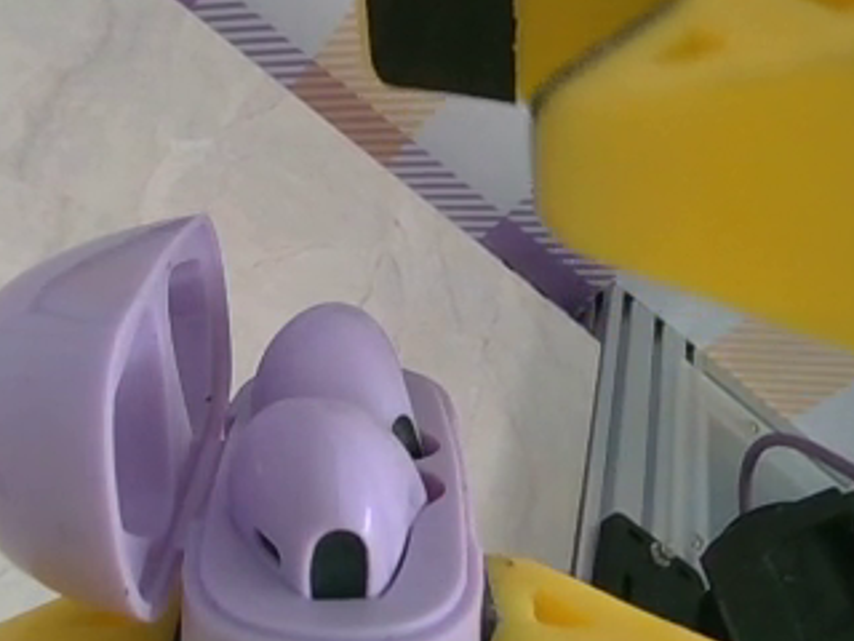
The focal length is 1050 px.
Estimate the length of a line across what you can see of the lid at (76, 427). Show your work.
Real span ≈ 2.7 cm
Edge pixels: (34, 577), (133, 231)
Apparent span = sqrt((133 - 34)^2 + (577 - 231)^2) = 360 px
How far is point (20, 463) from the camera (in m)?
0.066
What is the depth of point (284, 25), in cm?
72.3
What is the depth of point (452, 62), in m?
0.131
